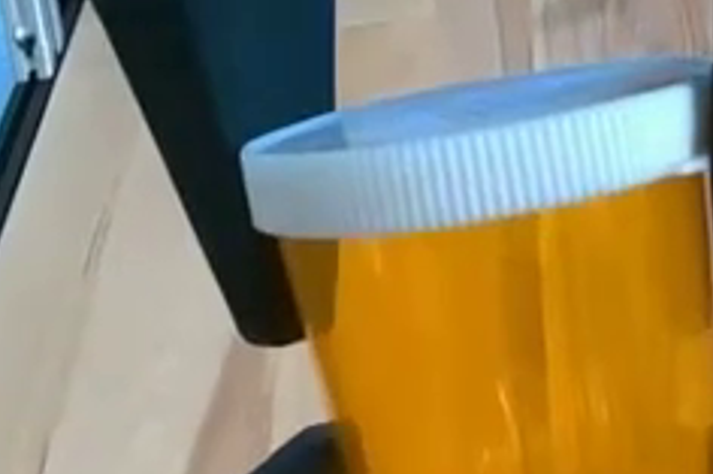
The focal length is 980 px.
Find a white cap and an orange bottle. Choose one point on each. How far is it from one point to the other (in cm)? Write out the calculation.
White cap: at (478, 152), depth ≈ 7.6 cm
Orange bottle: at (484, 215), depth ≈ 7.7 cm
Difference across the image ≈ 0.5 cm
Depth difference = 7.7 − 7.6 = 0.1 cm
Distance = √(difference across the image² + depth difference²) = √(0.5² + 0.1²) = 0.5 cm
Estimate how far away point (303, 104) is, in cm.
11.1
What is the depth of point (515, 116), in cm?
8.0
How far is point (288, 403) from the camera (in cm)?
33.0
